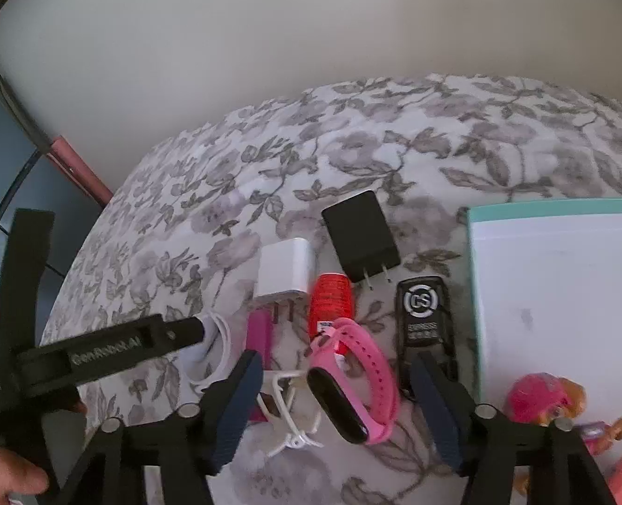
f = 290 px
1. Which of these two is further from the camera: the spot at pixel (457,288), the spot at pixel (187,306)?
the spot at pixel (187,306)
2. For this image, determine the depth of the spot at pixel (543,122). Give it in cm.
19.9 cm
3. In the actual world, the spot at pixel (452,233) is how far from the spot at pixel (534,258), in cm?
6.1 cm
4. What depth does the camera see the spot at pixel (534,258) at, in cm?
14.2 cm
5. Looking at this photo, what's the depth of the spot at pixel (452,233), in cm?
18.1 cm
